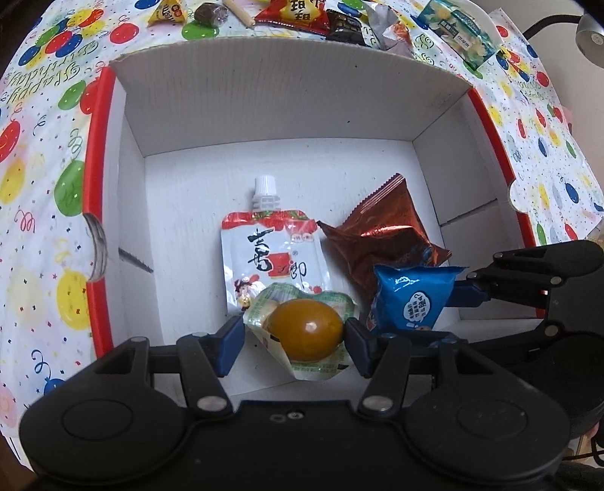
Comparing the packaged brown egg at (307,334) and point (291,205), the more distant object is point (291,205).
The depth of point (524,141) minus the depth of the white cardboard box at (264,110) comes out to 18 cm.
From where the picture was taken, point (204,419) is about 5 cm away.
